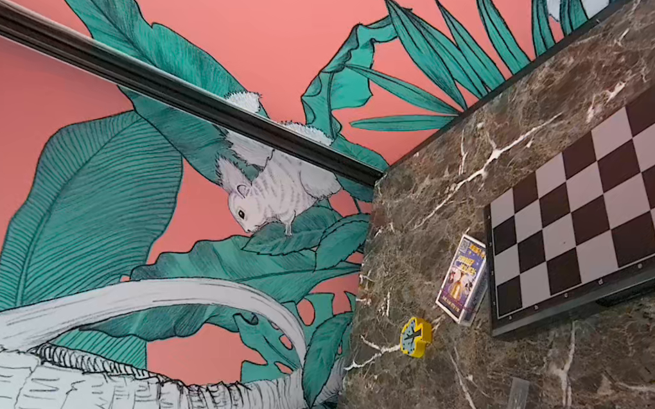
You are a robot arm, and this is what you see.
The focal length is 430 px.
the spot at pixel (278, 76) depth = 724 mm
range to the spot at pixel (376, 182) = 863 mm
depth reading for the spot at pixel (253, 345) = 753 mm
estimated depth of the spot at pixel (613, 94) = 383 mm
the spot at pixel (246, 349) depth value = 747 mm
measured depth of the spot at pixel (166, 244) = 749 mm
point-to-point distance the spot at pixel (166, 244)–the spot at pixel (613, 94) = 660 mm
line length the spot at pixel (278, 76) to the spot at pixel (120, 2) = 224 mm
